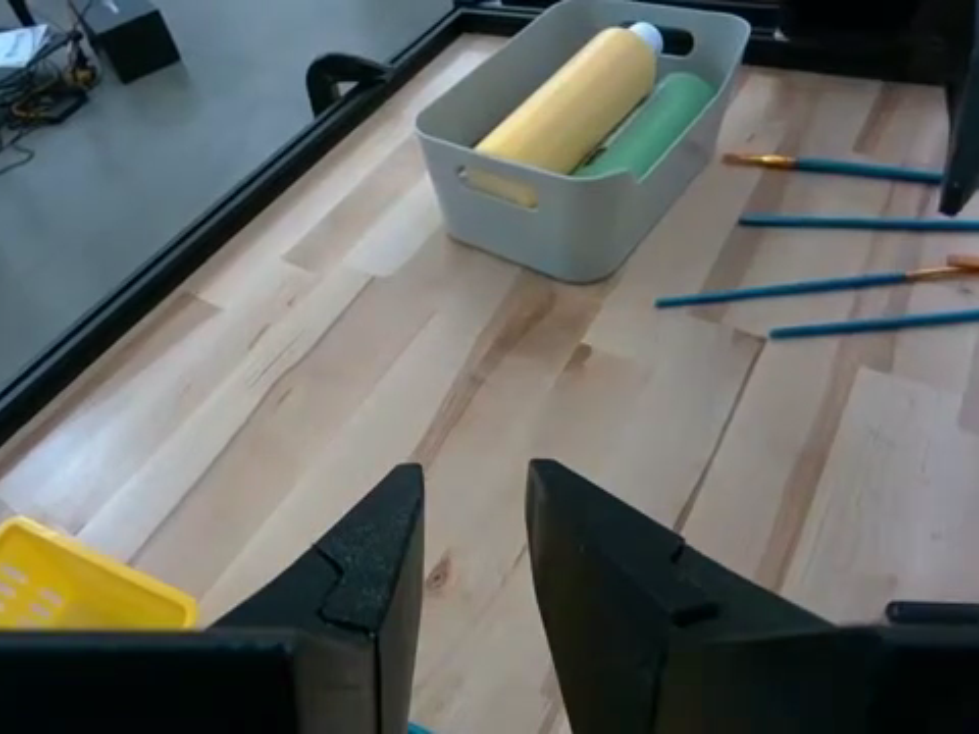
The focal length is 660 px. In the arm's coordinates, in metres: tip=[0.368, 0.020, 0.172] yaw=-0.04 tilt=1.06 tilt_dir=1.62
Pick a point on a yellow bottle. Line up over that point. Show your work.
Yellow bottle: pixel (551, 133)
Going straight down, the gripper lands: below the image
Offset right in the image ≈ 0.052 m
Offset up in the image ≈ 0.297 m
Image right, in the arm's axes = (cos(yaw), sin(yaw)) = (cos(-0.04), sin(-0.04)) = (0.999, -0.040)
Image up, in the arm's axes = (-sin(yaw), cos(yaw)) = (0.040, 0.999)
Move = offset right × image right + offset up × image up = 0.052 × (0.999, -0.040) + 0.297 × (0.040, 0.999) = (0.064, 0.295) m
New position = tip + move = (0.368, 0.020) + (0.064, 0.295) = (0.432, 0.315) m
Length of the move = √(0.064² + 0.295²) = 0.302 m
Lined up to begin with (within 0.02 m)? 0.302 ≥ 0.02, so no
